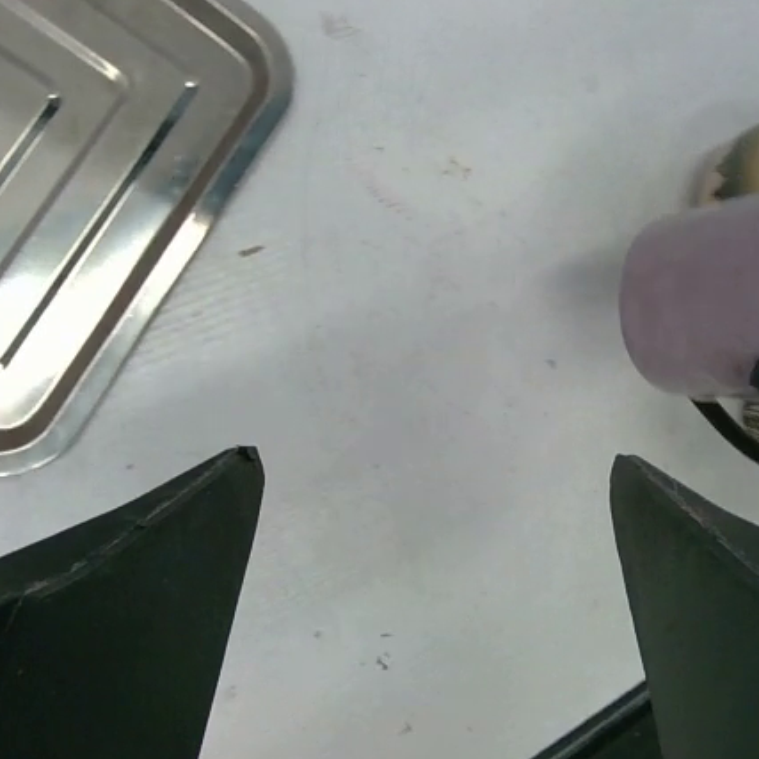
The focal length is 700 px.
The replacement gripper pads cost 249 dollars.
Sideways, where's the steel tray near column 32, row 183 compared to the fingertips? A rough figure will do. -> Left by 194 millimeters
how far ahead along the gripper direction is the pink mug near column 726, row 294
A rough figure will do. -> Approximately 119 millimeters
Tell me whether the jaws would still fall short of the steel tray near column 32, row 183 once pushed 100 millimeters along their axis. -> Yep
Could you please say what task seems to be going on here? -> The gripper is open above a mostly bare patch of the surface, perhaps about to pick something up, but the exact task isn't clear.
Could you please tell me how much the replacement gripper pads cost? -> The replacement gripper pads cost 249 dollars.
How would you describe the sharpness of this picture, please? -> Slightly soft and a little grainy.
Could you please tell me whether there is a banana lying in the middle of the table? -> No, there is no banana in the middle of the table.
For the pink mug near column 726, row 294, what's the left/right correction for the gripper? A rough figure will do. -> Right by 108 millimeters
